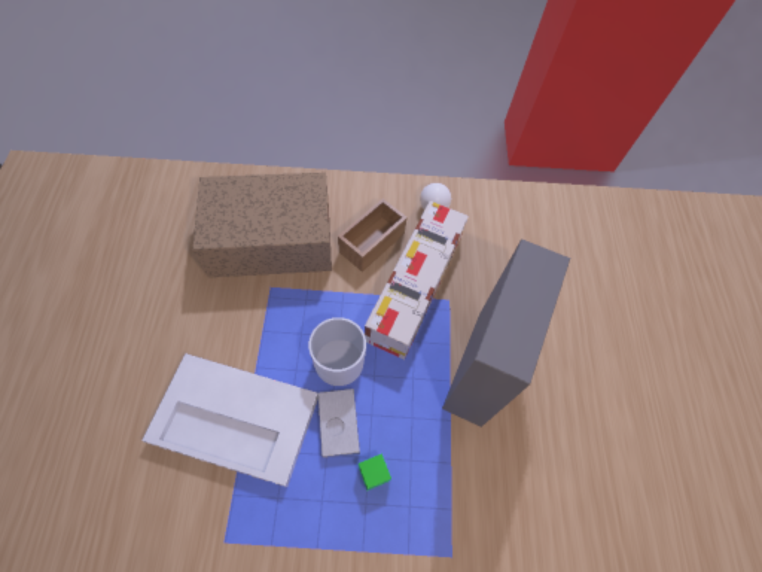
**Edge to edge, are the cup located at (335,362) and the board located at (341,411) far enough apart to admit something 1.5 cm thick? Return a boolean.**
false

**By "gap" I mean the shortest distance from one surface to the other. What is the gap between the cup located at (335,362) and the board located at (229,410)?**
1.6 cm

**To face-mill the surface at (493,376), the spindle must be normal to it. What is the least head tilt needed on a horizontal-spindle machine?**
1°

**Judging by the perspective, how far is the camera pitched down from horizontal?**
63°

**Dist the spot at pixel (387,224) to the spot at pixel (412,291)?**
12.7 cm

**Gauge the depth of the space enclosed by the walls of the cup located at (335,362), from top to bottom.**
5.4 cm

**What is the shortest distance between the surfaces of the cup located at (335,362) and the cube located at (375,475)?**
8.1 cm

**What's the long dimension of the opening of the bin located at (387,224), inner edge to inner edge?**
7.0 cm

